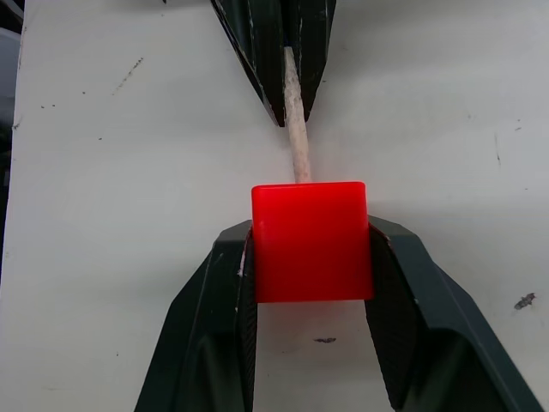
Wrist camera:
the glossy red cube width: 0.028 meters.
